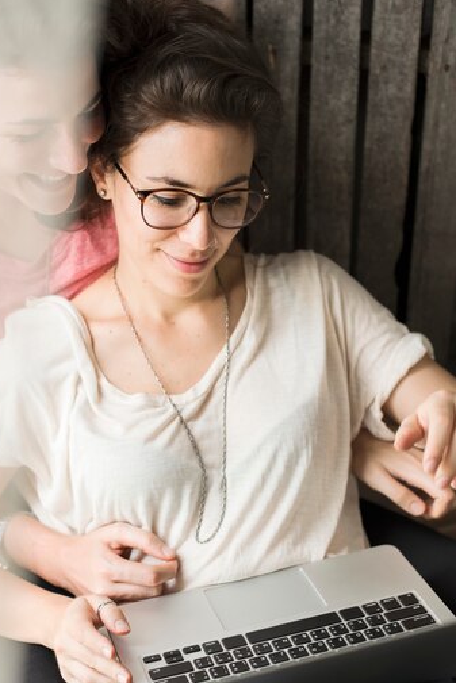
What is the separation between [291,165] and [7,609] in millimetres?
856

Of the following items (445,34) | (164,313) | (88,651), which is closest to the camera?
(88,651)

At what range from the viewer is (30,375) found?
3.81 ft

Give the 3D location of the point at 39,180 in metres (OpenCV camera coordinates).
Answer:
(-0.20, -0.17, 1.11)

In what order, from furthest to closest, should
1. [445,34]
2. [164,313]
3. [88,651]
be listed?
1. [445,34]
2. [164,313]
3. [88,651]

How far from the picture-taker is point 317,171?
1.66 meters

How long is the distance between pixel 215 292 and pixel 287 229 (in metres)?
0.46

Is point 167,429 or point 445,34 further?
point 445,34

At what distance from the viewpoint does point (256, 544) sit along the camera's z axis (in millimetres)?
1182

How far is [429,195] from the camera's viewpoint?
167cm

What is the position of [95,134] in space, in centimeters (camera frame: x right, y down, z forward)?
(-14, -22, 114)

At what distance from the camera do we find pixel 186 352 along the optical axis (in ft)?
4.08

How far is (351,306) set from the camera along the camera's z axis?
51.1 inches

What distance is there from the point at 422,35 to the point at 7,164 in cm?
78

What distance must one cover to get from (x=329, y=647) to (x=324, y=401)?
0.29m

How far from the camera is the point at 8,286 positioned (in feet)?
4.01

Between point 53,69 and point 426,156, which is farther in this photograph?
point 426,156

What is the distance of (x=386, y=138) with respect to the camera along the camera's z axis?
64.4 inches

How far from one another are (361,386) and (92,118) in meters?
0.46

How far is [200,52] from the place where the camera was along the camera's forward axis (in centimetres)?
114

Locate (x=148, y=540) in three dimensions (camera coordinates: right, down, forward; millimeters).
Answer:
(-86, 215, 1133)

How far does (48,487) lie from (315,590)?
0.33 metres
